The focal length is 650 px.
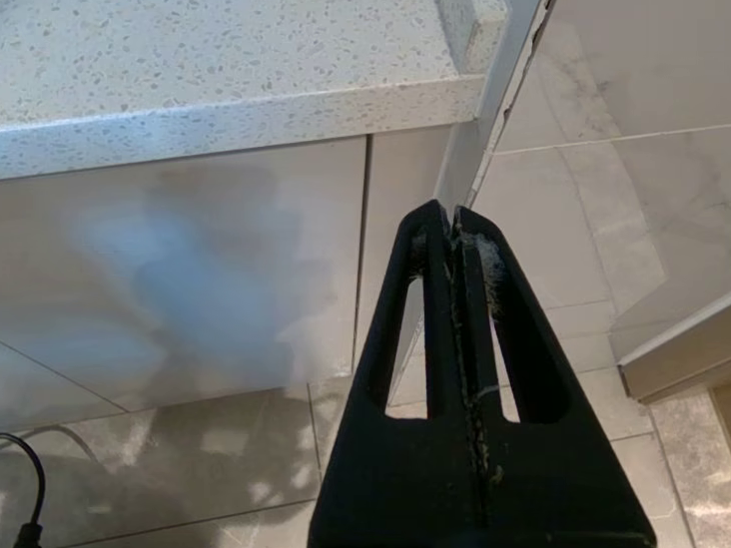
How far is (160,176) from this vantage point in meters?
0.36

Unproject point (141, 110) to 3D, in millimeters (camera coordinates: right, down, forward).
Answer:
(-96, -70, 280)

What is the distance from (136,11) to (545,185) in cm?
23.4

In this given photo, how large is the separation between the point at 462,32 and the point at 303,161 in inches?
4.98

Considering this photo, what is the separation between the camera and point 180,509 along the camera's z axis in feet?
3.14

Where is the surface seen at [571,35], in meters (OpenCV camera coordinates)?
(0.081, -0.094, 0.251)

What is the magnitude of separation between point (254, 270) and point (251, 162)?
17.5 cm

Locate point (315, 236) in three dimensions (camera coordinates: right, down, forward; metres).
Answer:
(-0.036, -0.028, 0.476)

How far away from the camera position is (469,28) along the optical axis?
0.26 metres

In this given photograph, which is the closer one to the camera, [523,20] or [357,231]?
[523,20]

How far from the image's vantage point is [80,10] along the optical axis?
30.1 centimetres

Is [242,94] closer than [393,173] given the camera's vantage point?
Yes

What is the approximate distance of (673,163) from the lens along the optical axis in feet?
1.23

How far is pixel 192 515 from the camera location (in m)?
0.95

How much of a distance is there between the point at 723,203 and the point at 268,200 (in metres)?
0.31

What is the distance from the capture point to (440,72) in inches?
11.33

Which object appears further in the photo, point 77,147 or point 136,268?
point 136,268

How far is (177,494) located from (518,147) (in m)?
0.82

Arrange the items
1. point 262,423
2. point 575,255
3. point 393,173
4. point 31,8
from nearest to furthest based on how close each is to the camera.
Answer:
point 31,8, point 393,173, point 575,255, point 262,423

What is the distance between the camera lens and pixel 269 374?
2.928ft

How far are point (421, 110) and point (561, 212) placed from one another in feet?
0.51

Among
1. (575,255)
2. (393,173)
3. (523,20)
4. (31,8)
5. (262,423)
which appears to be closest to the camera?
(523,20)

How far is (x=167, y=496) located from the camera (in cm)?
96.3
